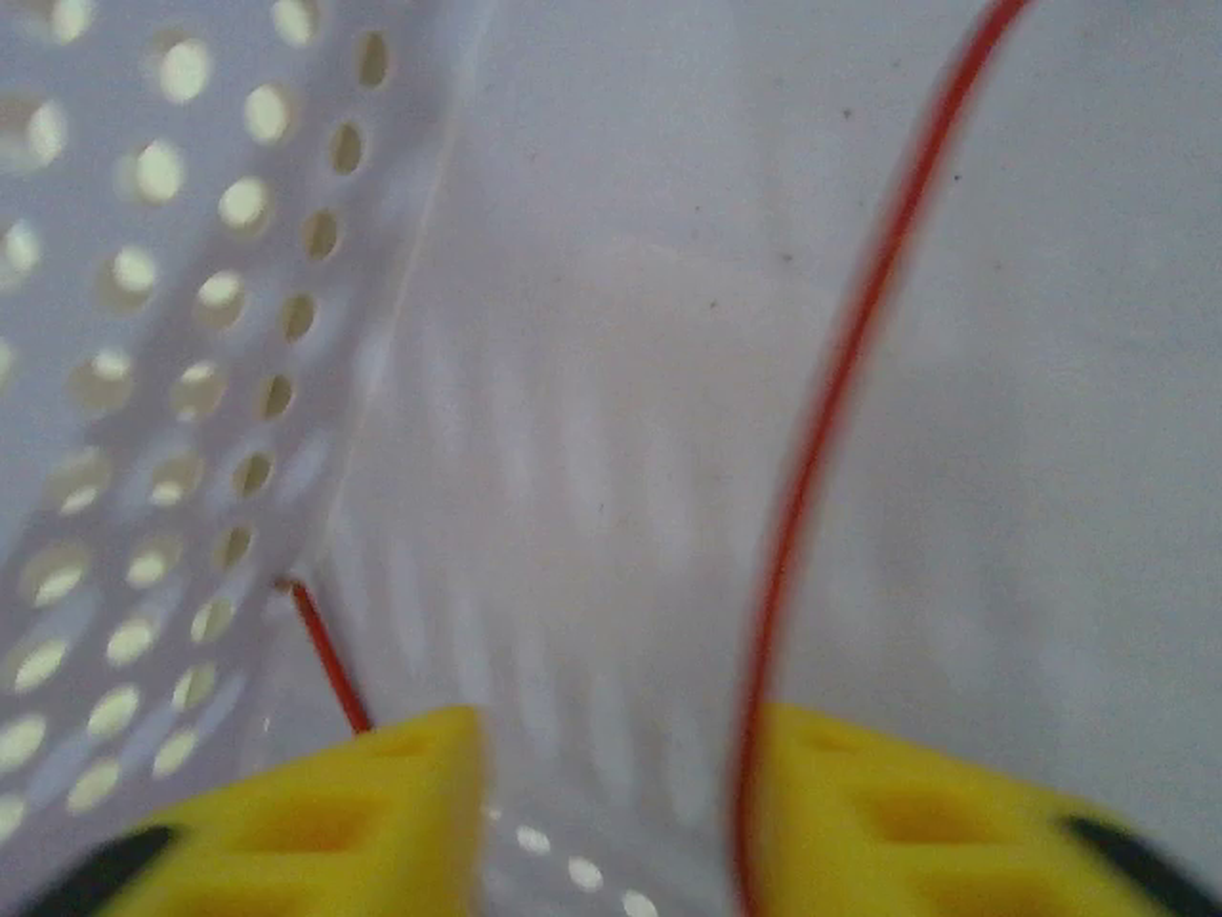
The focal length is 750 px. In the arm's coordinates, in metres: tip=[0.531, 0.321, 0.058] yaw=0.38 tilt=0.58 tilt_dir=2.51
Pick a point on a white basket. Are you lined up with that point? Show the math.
White basket: pixel (613, 201)
Going straight down, the gripper lands at: (680, 674)
Offset right in the image ≈ -0.008 m
Offset up in the image ≈ 0.080 m
Image right, in the arm's axes = (cos(yaw), sin(yaw)) = (cos(0.38), sin(0.38)) = (0.929, 0.371)
Image up, in the arm's axes = (-sin(yaw), cos(yaw)) = (-0.371, 0.929)
Move = offset right · image right + offset up · image up = -0.008 · (0.929, 0.371) + 0.080 · (-0.371, 0.929) = (-0.037, 0.071) m
New position = tip + move = (0.531, 0.321) + (-0.037, 0.071) = (0.494, 0.392) m
Length of the move = √((-0.037)² + 0.071²) = 0.080 m
Lined up (within 0.02 m)? 0.080 ≥ 0.02, so no
